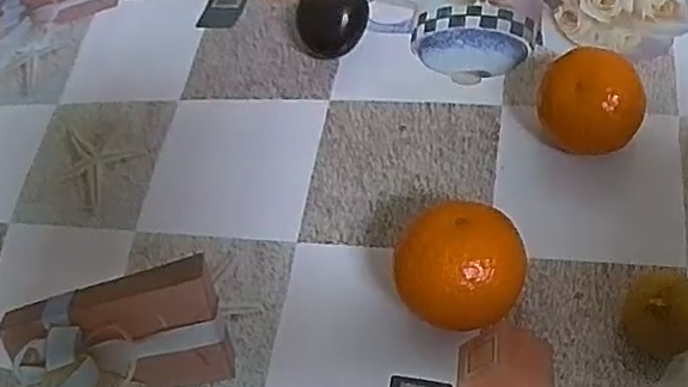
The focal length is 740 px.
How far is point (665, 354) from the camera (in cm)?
21.4
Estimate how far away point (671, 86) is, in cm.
26.7
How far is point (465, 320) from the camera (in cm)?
21.4
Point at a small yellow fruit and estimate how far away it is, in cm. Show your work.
Location: (665, 314)
Endpoints: (664, 270), (664, 358)
Apparent size = 358 - 270 = 88 px
True size ≈ 2.7 cm
Distance = focal length × true size / apparent size = 740 × 2.7 / 88 = 22.7 cm
